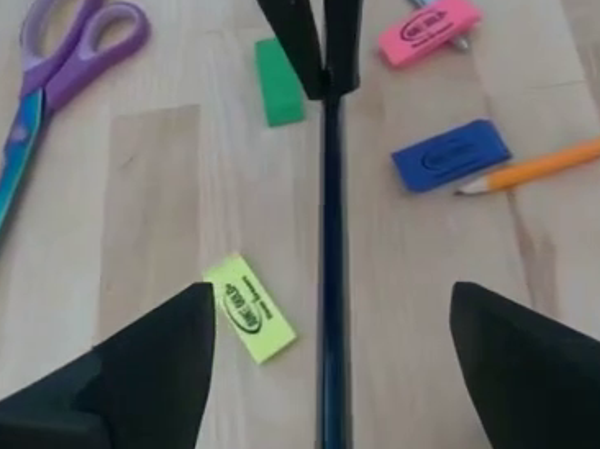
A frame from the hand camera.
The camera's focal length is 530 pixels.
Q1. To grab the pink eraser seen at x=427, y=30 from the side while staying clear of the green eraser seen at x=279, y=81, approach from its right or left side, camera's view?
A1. right

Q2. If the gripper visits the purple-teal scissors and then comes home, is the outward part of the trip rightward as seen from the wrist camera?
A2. no

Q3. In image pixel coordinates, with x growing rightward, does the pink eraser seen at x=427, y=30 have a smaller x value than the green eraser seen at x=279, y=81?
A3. no

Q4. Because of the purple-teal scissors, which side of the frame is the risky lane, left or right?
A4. left

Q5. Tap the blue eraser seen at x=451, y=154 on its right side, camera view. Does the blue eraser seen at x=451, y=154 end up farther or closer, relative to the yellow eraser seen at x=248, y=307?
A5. closer

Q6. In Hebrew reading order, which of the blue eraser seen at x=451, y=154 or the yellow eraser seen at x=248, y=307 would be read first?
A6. the blue eraser

